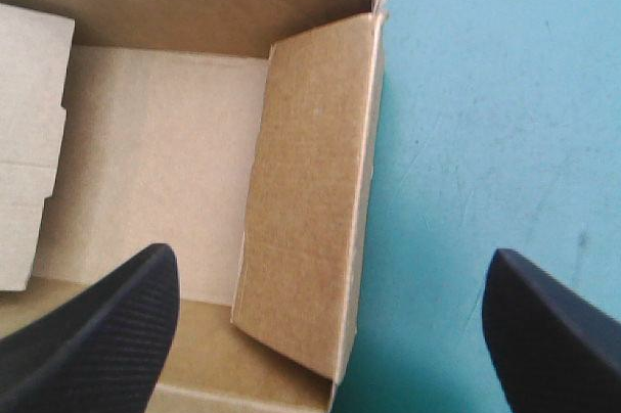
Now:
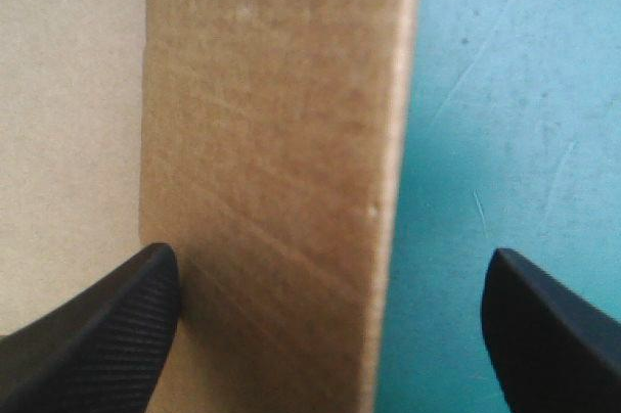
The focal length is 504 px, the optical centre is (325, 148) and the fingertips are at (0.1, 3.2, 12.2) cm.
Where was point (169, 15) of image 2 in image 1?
[278, 117]
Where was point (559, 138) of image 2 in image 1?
[465, 189]
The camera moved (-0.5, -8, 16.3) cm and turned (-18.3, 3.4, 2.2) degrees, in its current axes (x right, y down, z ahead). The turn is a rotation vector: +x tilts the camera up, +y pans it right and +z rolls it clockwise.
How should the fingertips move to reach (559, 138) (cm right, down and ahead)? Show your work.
Same point in image 1: (465, 189)
Lens distortion: small
With the camera's turn undone = (465, 189) rotated by (18.3, -3.4, -2.2) degrees = (435, 21)
Disparity in x = 435 − 559 = -124 px
Pixels from centre = 435 − 325 = 110 px
Depth = (focal length × move right − pixels from centre × move ahead) ÷ disparity = (504 × (-0.5) − 110 × 16.3) ÷ (-124) = (-252 − 1793) ÷ (-124) = -2045 ÷ (-124) = 16.5 cm
Right of the camera = (x − centre x) × depth ÷ focal length = (559 − 325) × 16.5 ÷ 504 = 7.7 cm
Down from the camera = (y − centre y) × depth ÷ focal length = (138 − 148) × 16.5 ÷ 504 = -0.3 cm
From the fingertips = (right, down, depth) − fingertips = (7.7, -0.3, 16.5) − (0.1, 3.2, 12.2) = (7.6, -3.5, 4.3) cm
Between the fingers? no
